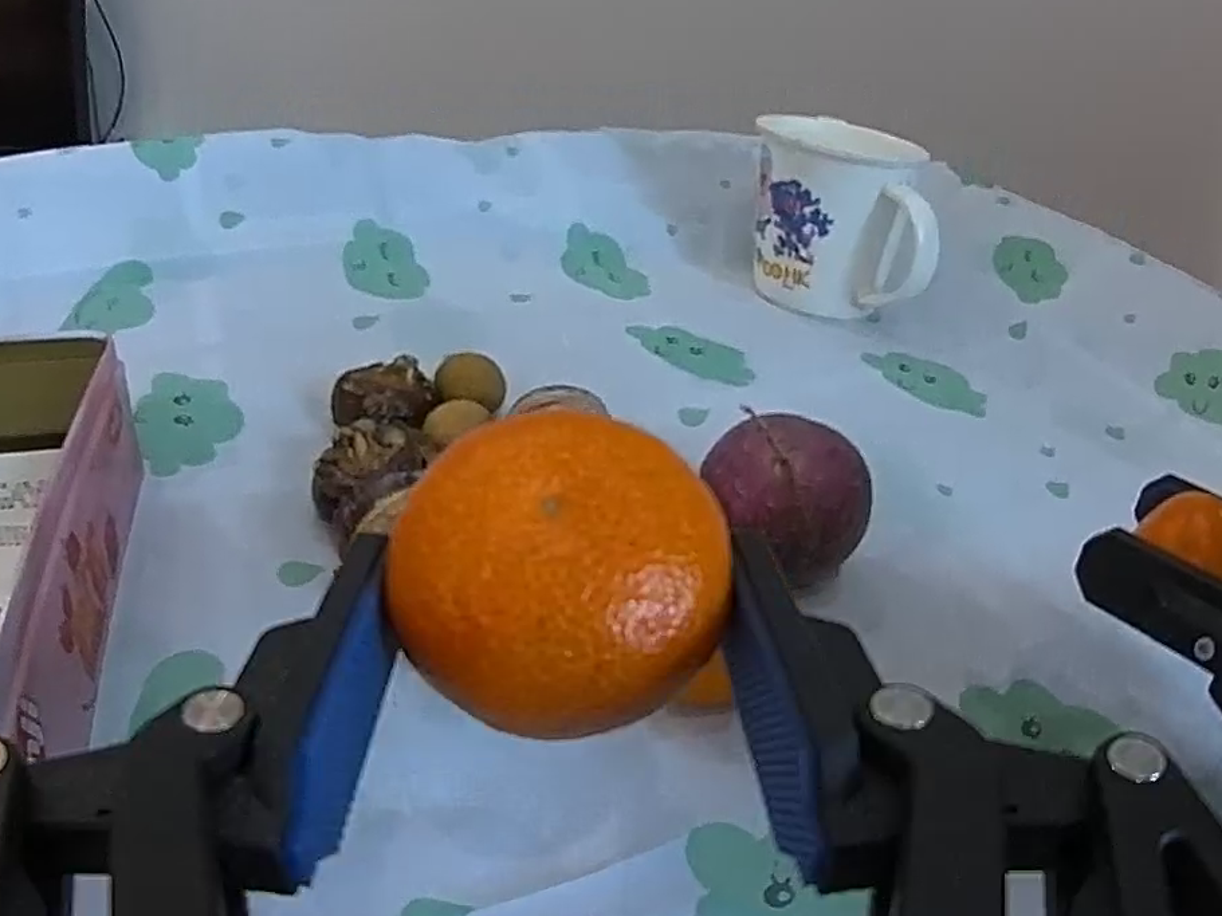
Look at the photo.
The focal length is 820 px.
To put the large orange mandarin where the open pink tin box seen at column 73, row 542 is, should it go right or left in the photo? left
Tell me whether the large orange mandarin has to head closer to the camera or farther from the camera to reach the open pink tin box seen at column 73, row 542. farther
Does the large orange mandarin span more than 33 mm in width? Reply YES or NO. YES
